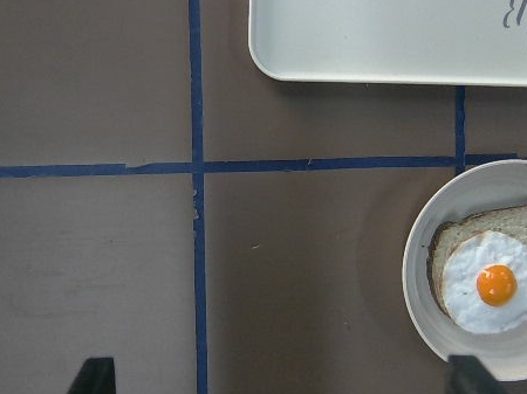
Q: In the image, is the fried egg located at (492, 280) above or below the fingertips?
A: above
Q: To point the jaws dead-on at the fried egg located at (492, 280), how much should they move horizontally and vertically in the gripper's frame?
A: 20.9 centimeters right / 6.7 centimeters down
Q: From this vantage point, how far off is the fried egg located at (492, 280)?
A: 47.0 centimeters
